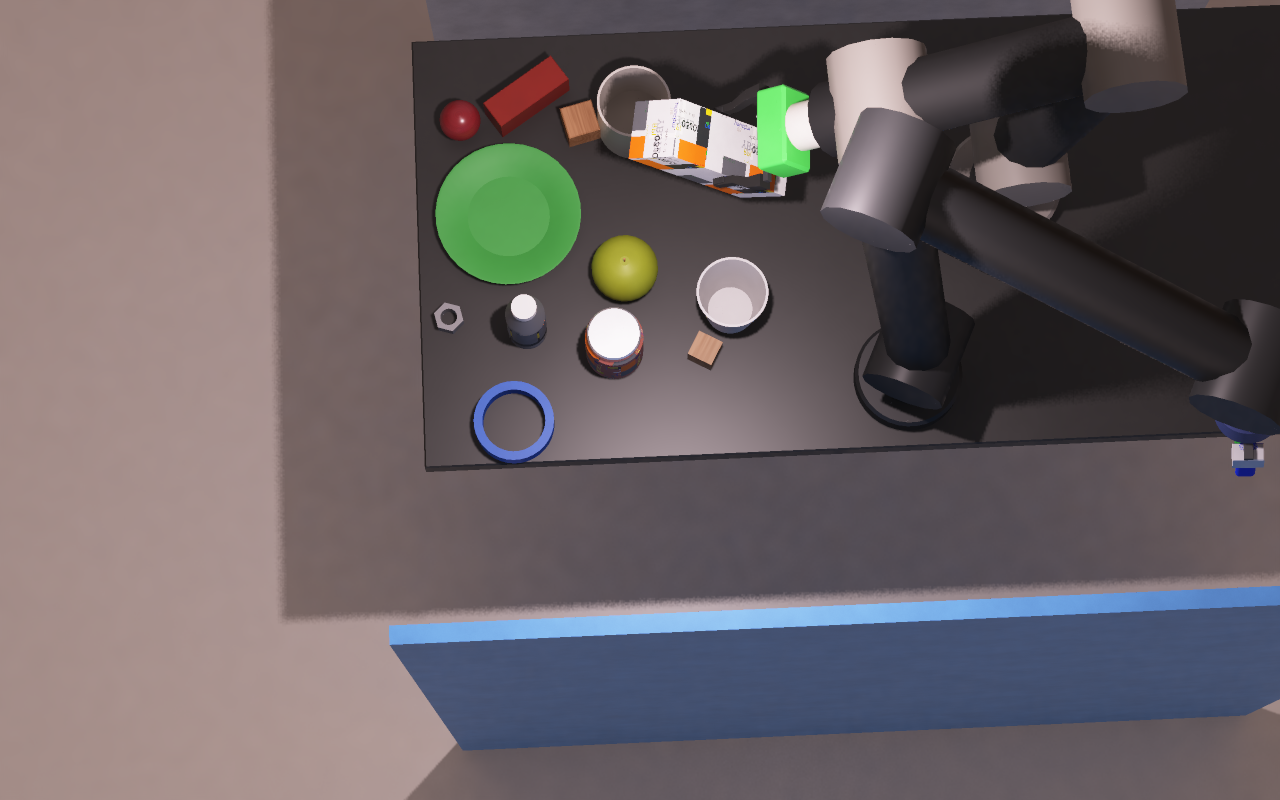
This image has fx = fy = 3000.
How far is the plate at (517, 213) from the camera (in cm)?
368.8
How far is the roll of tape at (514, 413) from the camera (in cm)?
366.7
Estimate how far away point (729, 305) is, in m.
3.672
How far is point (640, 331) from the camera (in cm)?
356.6
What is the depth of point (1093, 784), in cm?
438.2
